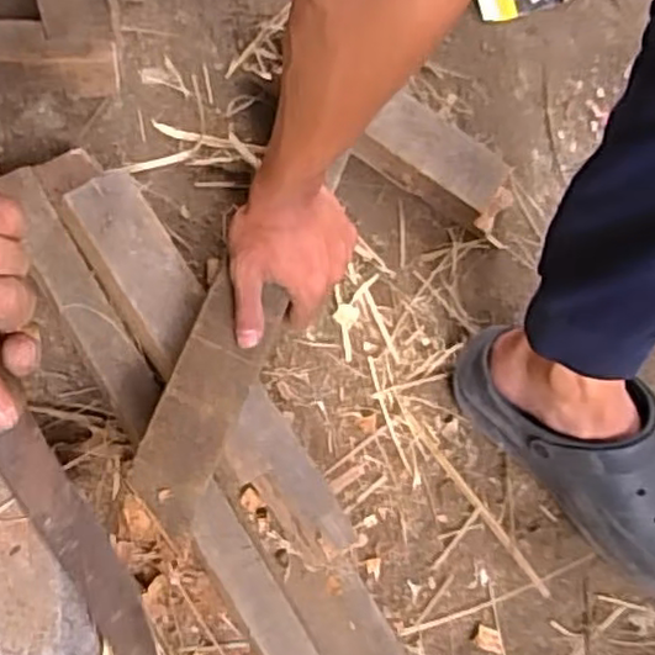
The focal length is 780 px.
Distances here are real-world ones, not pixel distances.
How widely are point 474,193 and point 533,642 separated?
39.4cm

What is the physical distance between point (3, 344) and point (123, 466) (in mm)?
340

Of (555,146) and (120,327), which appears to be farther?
(555,146)

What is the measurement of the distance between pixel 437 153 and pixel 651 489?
0.342m

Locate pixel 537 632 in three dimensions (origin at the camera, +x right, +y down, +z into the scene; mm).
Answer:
(175, 257, 678)

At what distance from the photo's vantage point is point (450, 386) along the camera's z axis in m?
0.736

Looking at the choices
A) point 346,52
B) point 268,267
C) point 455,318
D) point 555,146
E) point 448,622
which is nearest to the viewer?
point 346,52

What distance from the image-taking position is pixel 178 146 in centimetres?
72.7

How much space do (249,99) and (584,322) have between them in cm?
38.8

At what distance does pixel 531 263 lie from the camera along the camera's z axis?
778 mm

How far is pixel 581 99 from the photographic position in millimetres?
844

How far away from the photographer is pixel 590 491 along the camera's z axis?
65.0 centimetres

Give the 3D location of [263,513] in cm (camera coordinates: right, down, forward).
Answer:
(-5.1, 14.8, 61.6)

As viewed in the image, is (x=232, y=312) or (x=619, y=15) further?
(x=619, y=15)

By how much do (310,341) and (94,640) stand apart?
0.311m

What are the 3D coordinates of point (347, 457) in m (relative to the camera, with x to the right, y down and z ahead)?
(0.016, 0.114, 0.689)

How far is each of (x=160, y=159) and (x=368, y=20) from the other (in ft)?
1.252

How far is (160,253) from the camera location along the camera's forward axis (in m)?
0.617

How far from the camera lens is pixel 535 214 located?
79.3 cm

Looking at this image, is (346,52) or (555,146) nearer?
(346,52)

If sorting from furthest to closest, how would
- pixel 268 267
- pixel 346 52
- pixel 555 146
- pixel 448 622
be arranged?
pixel 555 146
pixel 448 622
pixel 268 267
pixel 346 52

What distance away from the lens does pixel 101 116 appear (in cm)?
72.4

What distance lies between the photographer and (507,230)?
788 millimetres
